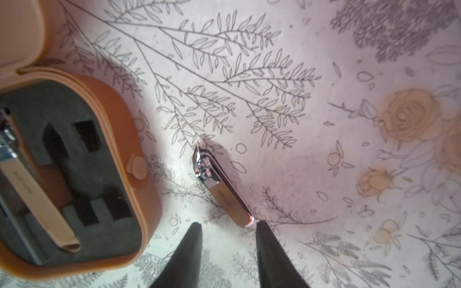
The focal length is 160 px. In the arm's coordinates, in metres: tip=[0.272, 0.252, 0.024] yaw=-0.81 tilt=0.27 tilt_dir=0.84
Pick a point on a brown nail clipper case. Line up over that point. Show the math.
Brown nail clipper case: pixel (72, 117)
Spot straight below the gripper: (229, 217)
Error right in the picture ≈ -0.081 m
Error up in the picture ≈ 0.063 m
Picture right, in the arm's axes = (cos(yaw), sin(yaw)) = (cos(-0.81), sin(-0.81)) = (0.689, -0.724)
Picture up, in the arm's axes = (-sin(yaw), cos(yaw)) = (0.724, 0.689)
Move = error right · picture right + error up · picture up = -0.081 · (0.689, -0.724) + 0.063 · (0.724, 0.689) = (-0.010, 0.102) m
Goal = tip + move = (0.272, 0.252) + (-0.010, 0.102) = (0.262, 0.354) m
Distance to move = √((-0.010)² + 0.102²) = 0.102 m
Already lined up (within 0.02 m)? 0.102 ≥ 0.02, so no
